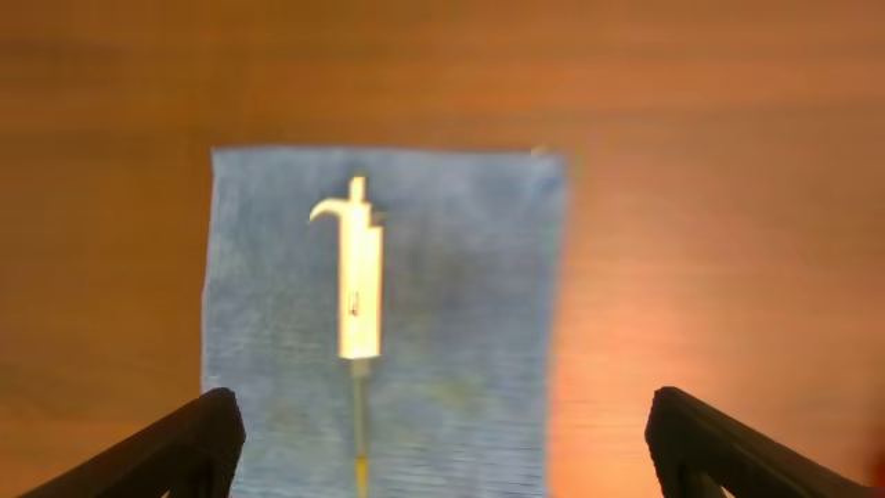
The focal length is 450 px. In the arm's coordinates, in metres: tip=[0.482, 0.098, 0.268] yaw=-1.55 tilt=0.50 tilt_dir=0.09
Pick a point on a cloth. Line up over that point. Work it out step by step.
Cloth: at (470, 277)
Where the gripper would land: (468, 304)
Gap right in the image ≈ 0.001 m
Gap up in the image ≈ 0.022 m
Image right, in the arm's axes = (cos(yaw), sin(yaw)) = (cos(-1.55), sin(-1.55)) = (0.021, -1.000)
Image up, in the arm's axes = (-sin(yaw), cos(yaw)) = (1.000, 0.021)
Move = gap right · image right + gap up · image up = 0.001 · (0.021, -1.000) + 0.022 · (1.000, 0.021) = (0.022, -0.001) m
Target = tip + move = (0.482, 0.098) + (0.022, -0.001) = (0.504, 0.097) m
Distance to move = √(0.022² + (-0.001)²) = 0.022 m
Lined up to begin with (within 0.02 m)? 0.022 ≥ 0.02, so no
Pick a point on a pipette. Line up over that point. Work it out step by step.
Pipette: at (360, 284)
Where the gripper would land: (468, 304)
Gap right in the image ≈ -0.083 m
Gap up in the image ≈ 0.016 m
Image right, in the arm's axes = (cos(yaw), sin(yaw)) = (cos(-1.55), sin(-1.55)) = (0.021, -1.000)
Image up, in the arm's axes = (-sin(yaw), cos(yaw)) = (1.000, 0.021)
Move = gap right · image right + gap up · image up = -0.083 · (0.021, -1.000) + 0.016 · (1.000, 0.021) = (0.014, 0.083) m
Target = tip + move = (0.482, 0.098) + (0.014, 0.083) = (0.496, 0.181) m
Distance to move = √(0.014² + 0.083²) = 0.084 m
Lined up to begin with (within 0.02 m)? 0.084 ≥ 0.02, so no
